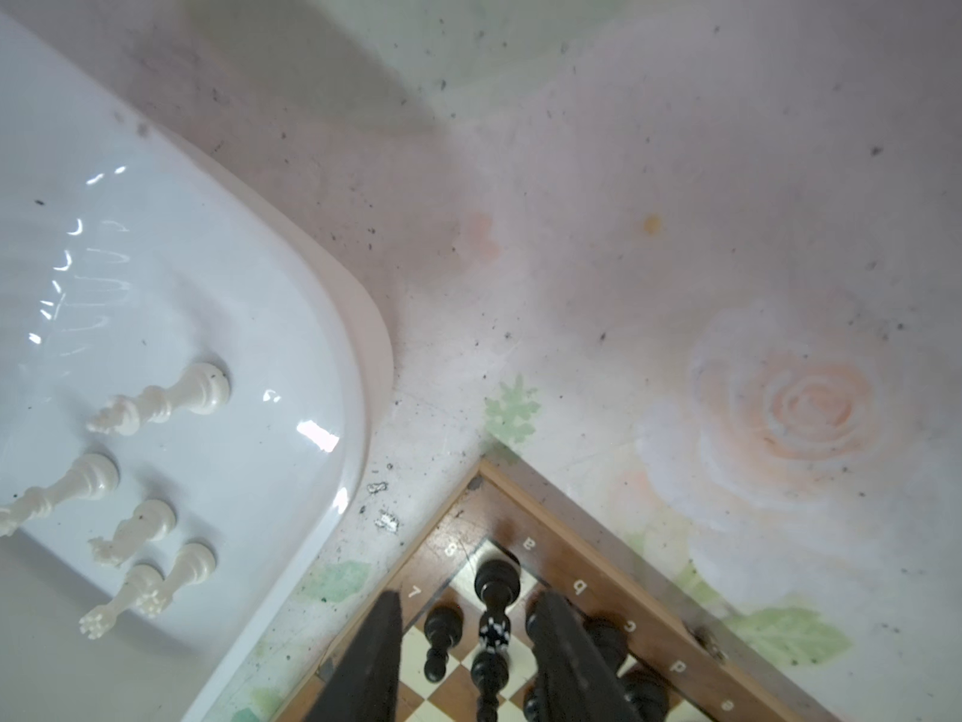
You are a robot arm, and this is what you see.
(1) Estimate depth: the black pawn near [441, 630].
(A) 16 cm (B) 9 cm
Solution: A
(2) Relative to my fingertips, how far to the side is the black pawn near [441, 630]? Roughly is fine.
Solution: left by 1 cm
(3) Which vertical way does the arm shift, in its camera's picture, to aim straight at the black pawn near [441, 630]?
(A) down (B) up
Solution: A
